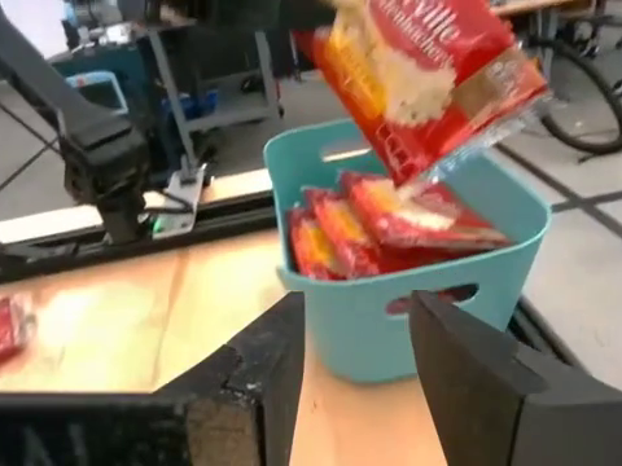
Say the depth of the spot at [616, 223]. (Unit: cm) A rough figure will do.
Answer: 179 cm, roughly.
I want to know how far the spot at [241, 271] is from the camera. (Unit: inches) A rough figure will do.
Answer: Around 18 in.
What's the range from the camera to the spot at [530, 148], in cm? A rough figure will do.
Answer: 246 cm, roughly.
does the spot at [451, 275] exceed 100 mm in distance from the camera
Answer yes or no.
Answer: yes
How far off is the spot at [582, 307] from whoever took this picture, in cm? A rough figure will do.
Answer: Its depth is about 144 cm.
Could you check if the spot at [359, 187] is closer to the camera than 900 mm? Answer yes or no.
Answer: yes
